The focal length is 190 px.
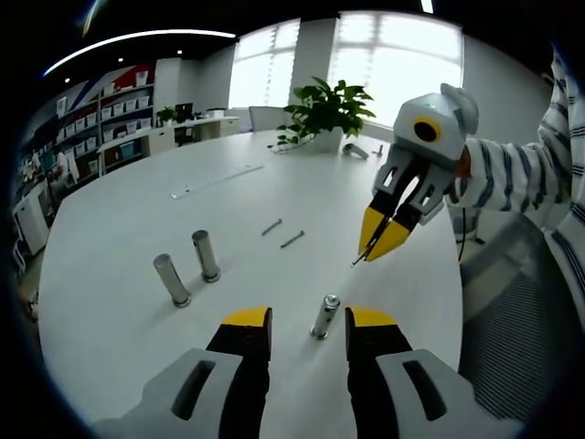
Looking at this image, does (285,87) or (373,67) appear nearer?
(373,67)

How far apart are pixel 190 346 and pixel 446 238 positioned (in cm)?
49.7

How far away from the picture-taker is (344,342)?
170mm

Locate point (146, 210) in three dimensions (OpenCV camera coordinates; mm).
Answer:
(-342, -30, 313)

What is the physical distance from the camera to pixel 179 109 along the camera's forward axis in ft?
8.183

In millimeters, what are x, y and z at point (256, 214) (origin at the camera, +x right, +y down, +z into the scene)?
(-90, -19, 348)

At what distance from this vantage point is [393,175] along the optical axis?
192 mm

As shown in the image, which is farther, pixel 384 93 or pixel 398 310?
pixel 384 93

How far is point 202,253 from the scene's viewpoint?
7.41 inches

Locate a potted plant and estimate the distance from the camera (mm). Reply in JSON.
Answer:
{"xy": [326, 112], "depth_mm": 752}

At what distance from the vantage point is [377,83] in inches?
74.30

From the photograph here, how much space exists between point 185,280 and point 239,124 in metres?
3.911

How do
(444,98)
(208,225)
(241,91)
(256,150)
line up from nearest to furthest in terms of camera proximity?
(444,98), (208,225), (256,150), (241,91)

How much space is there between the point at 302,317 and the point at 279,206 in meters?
0.240

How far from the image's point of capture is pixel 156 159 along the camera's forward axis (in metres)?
0.620

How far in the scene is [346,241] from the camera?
1.020ft

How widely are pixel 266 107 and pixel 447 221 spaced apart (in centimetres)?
142.3

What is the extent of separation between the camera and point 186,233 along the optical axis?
0.910 feet
